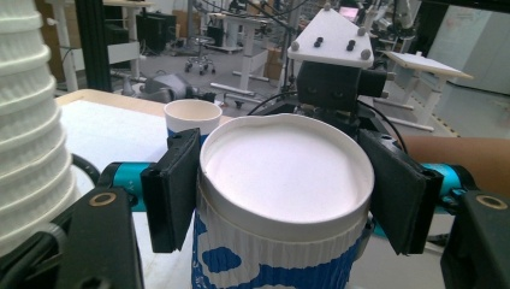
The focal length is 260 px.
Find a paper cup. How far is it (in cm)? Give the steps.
Pixel: (285, 178)
Opposite edges: (197, 199), (367, 206)
Span in pixels = √((367 − 197)² + (206 − 199)²) = 170 px
True span ≈ 5.4 cm
Distance = focal length × true span ÷ span in pixels = 260 × 5.4 ÷ 170 = 8.3 cm
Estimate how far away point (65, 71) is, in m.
1.928
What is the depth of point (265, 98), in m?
2.842
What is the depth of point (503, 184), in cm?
23.2
